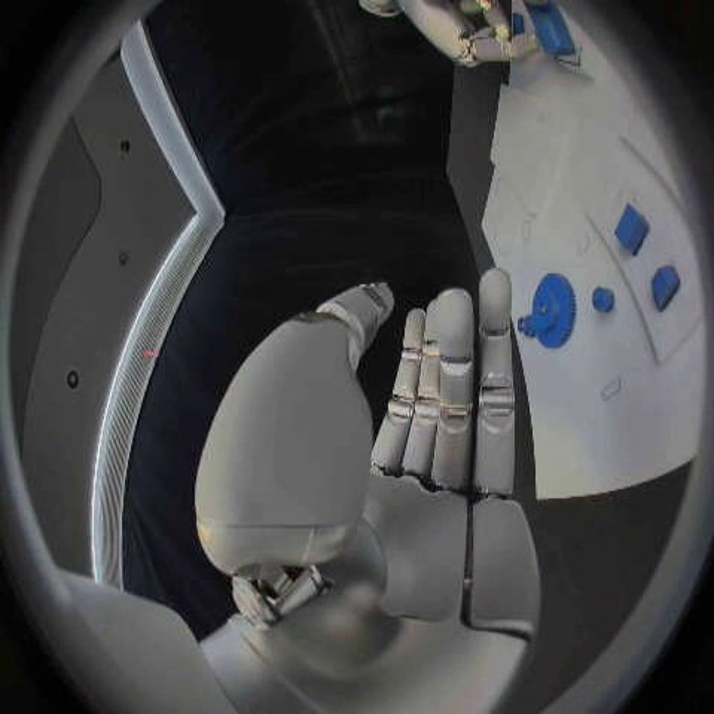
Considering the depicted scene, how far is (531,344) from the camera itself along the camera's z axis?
0.637 feet

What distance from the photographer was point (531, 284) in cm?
18.5

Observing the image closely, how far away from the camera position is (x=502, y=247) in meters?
0.260

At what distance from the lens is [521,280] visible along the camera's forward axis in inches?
8.27

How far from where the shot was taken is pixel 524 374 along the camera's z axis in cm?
21.2

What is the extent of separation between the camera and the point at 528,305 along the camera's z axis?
19.5 cm

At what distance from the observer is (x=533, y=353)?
191 mm

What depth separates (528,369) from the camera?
0.655 feet

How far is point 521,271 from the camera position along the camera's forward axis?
0.208m
